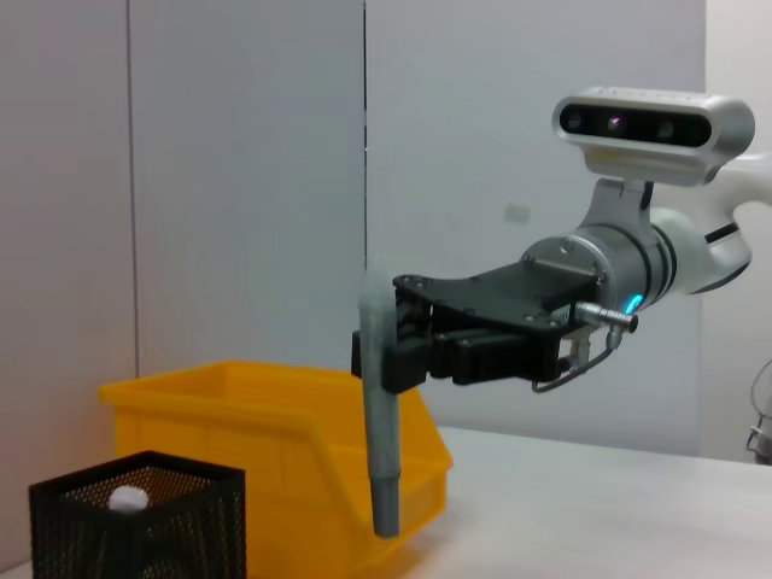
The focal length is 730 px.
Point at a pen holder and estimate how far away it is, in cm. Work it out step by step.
Pixel: (139, 532)
Endpoints: (30, 515), (245, 515)
Span in the image = 245 - 30 = 215 px
Real span ≈ 9.7 cm
Depth = focal length × real span / span in the image = 730 × 9.7 / 215 = 32.9 cm
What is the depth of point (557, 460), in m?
0.77
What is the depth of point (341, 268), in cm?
91.1
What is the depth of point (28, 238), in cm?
51.8
